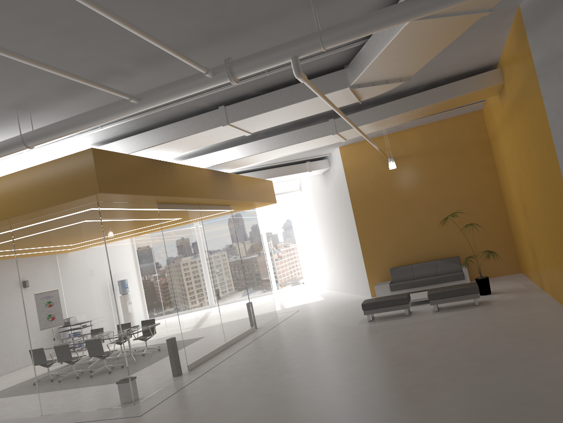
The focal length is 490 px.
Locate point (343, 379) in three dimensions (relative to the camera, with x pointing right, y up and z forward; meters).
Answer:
(0.86, -2.32, 6.76)

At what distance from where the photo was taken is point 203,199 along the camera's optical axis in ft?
34.2

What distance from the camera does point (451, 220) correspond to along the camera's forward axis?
13.5 metres

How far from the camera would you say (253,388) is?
7.26 metres

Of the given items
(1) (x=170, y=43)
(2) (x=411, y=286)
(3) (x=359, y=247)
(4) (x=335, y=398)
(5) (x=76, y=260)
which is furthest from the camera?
(3) (x=359, y=247)

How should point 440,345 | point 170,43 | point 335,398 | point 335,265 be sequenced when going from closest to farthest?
1. point 170,43
2. point 335,398
3. point 440,345
4. point 335,265

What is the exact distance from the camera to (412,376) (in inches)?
246

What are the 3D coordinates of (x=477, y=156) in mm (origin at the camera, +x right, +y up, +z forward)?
(5324, 1486, 13245)

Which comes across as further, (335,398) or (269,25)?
(335,398)

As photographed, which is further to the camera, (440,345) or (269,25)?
(440,345)

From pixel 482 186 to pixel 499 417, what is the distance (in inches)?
380

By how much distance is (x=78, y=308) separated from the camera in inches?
315

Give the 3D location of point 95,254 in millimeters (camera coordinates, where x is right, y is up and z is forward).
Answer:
(-3015, -690, 7900)

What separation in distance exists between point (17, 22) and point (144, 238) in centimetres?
489

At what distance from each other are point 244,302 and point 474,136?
25.0 ft

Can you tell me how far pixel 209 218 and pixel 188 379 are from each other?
4.00 m

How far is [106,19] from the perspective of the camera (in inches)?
189

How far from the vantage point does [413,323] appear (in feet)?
31.1

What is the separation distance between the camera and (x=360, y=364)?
733 cm

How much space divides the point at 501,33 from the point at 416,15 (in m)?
3.41

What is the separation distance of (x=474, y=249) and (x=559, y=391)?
8817 millimetres

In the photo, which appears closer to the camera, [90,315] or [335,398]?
[335,398]

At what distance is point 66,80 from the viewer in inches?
237
